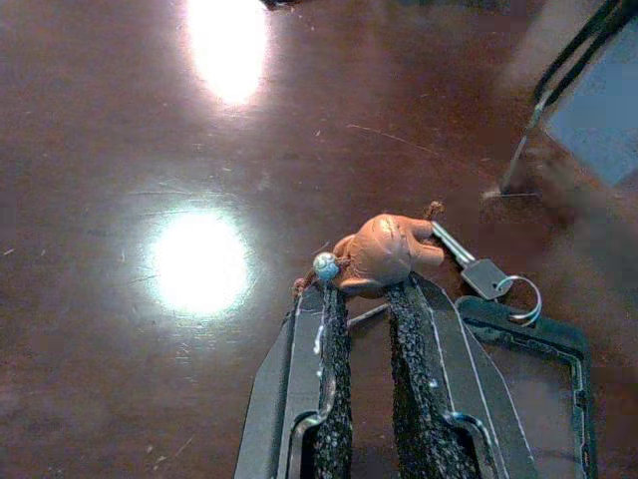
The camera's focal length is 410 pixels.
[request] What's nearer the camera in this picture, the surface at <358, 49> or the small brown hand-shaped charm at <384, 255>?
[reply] the small brown hand-shaped charm at <384, 255>
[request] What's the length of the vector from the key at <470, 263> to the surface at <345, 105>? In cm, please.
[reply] 12.2 cm
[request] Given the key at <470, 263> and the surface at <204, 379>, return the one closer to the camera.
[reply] the surface at <204, 379>
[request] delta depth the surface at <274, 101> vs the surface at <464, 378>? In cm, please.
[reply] 17.3 cm
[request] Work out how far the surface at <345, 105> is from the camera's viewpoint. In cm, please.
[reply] 24.7 cm
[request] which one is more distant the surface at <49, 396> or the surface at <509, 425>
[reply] the surface at <49, 396>
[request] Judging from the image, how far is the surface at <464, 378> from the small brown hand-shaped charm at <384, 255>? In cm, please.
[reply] 3.0 cm
